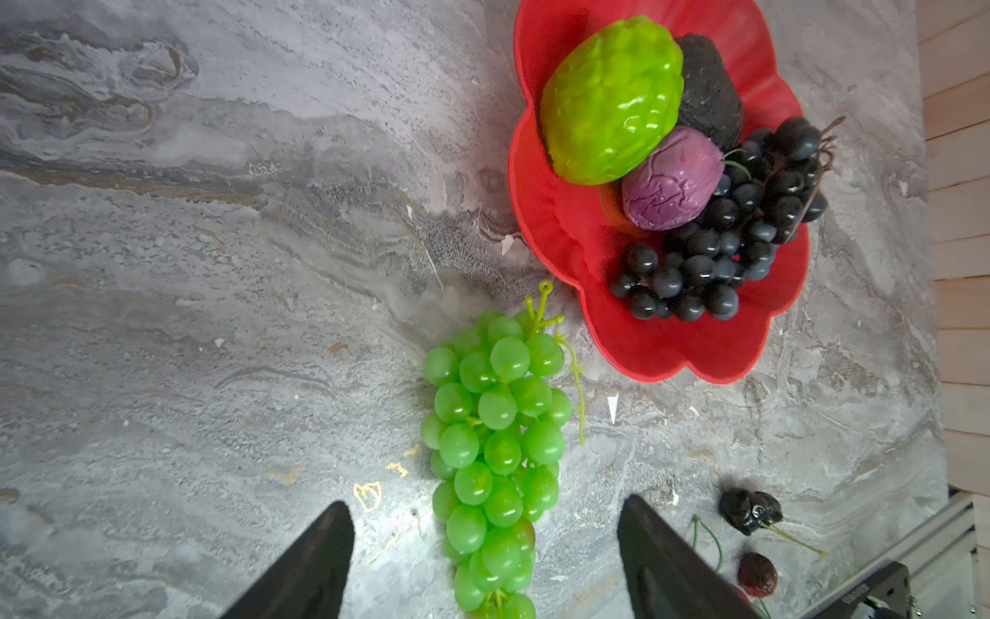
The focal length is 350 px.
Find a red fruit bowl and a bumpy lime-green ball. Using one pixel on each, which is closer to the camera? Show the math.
Red fruit bowl: pixel (575, 226), depth ≈ 23.6 cm
Bumpy lime-green ball: pixel (610, 104), depth ≈ 17.0 cm
Comparison: 17.0 < 23.6
Answer: bumpy lime-green ball
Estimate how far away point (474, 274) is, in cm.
21.1
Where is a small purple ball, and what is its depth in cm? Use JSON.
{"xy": [668, 188], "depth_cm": 21.1}
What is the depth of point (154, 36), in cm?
15.6
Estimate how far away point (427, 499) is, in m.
0.198
